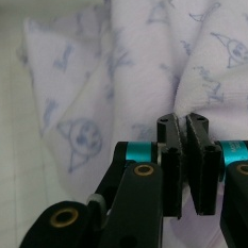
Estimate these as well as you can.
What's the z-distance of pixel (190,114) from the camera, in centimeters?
10.8
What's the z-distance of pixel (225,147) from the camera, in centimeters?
7.9
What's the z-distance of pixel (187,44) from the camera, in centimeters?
14.4
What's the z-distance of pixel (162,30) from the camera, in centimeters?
14.5
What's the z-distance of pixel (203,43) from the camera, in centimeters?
13.4
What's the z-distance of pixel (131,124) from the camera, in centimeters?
12.8
